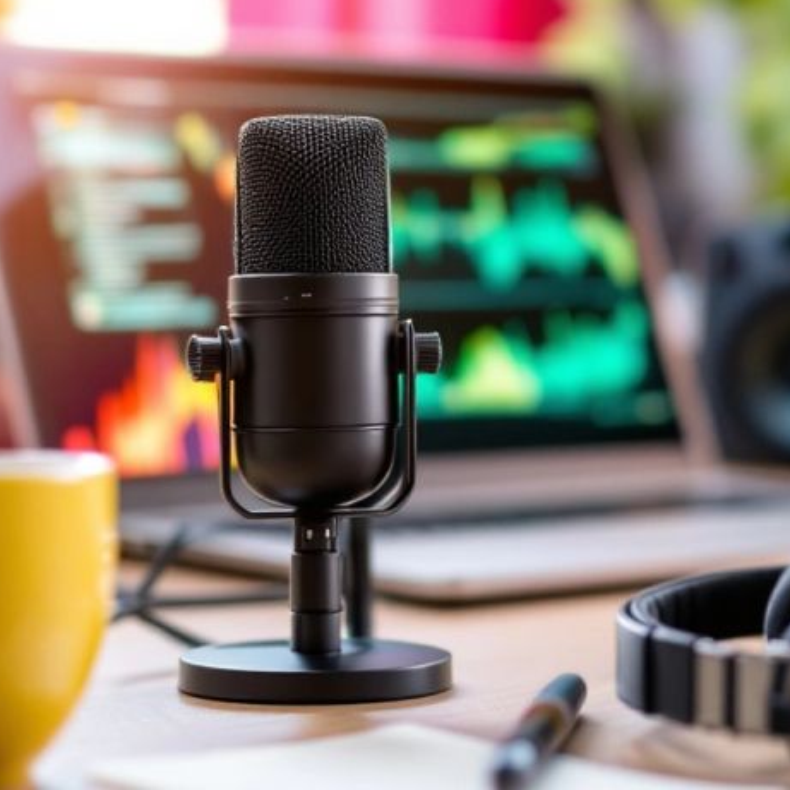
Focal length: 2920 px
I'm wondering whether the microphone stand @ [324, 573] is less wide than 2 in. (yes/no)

no

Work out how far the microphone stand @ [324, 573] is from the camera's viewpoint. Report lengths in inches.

38.4 in

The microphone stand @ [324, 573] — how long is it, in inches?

5.2 in

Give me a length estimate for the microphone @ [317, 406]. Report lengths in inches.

7.5 in

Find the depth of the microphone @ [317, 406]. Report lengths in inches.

37.1 in

